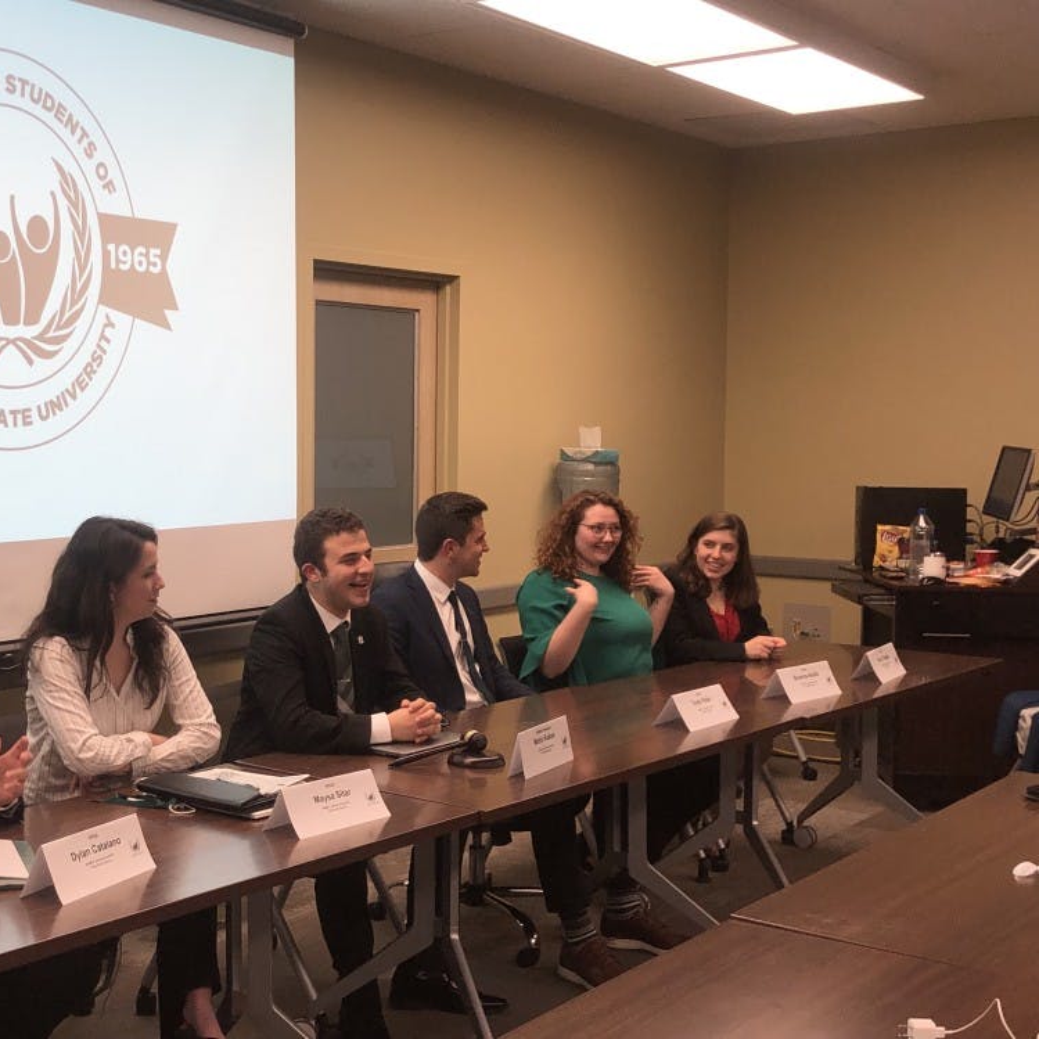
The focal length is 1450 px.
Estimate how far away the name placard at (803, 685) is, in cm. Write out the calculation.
Opposite edges: (764, 691), (835, 678)
Actual size ≈ 19.6 cm
Size in the image = √((835 − 764)² + (691 − 678)²) = 72 px
Distance from the camera = focal length × actual size ÷ size in the image = 1450 × 19.6 ÷ 72 = 394.7 cm
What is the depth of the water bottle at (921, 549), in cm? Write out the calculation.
Opposite edges: (921, 508), (921, 580)
Actual size ≈ 28.4 cm
Size in the image = 580 − 508 = 72 px
Distance from the camera = focal length × actual size ÷ size in the image = 1450 × 28.4 ÷ 72 = 571.9 cm
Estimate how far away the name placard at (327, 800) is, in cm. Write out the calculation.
Opposite edges: (265, 823), (382, 796)
Actual size ≈ 21.4 cm
Size in the image = √((382 − 265)² + (823 − 796)²) = 120 px
Distance from the camera = focal length × actual size ÷ size in the image = 1450 × 21.4 ÷ 120 = 258.6 cm
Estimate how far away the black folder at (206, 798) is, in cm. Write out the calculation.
Opposite edges: (138, 781), (271, 808)
Actual size ≈ 24.9 cm
Size in the image = √((271 − 138)² + (808 − 781)²) = 136 px
Distance from the camera = focal length × actual size ÷ size in the image = 1450 × 24.9 ÷ 136 = 265.5 cm
